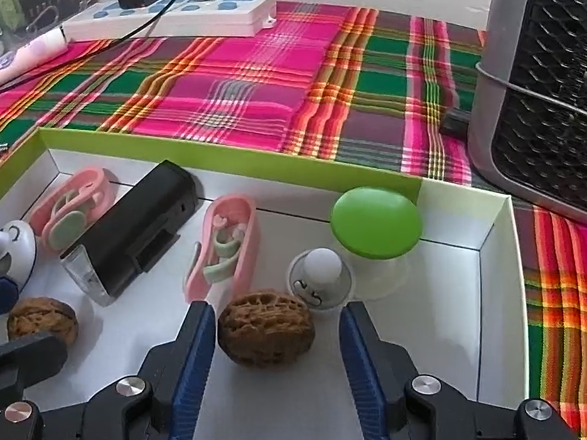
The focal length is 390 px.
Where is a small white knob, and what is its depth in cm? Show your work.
Location: (323, 265)
Opposite edges: (302, 268), (341, 268)
Apparent span = 341 − 302 = 39 px
True span ≈ 1.3 cm
Depth = focal length × true span ÷ apparent span = 390 × 1.3 ÷ 39 = 13.0 cm
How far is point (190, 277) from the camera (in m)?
0.139
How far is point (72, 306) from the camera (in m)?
0.149
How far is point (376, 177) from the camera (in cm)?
14.5
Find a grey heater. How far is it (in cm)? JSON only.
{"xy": [564, 101], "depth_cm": 12.5}
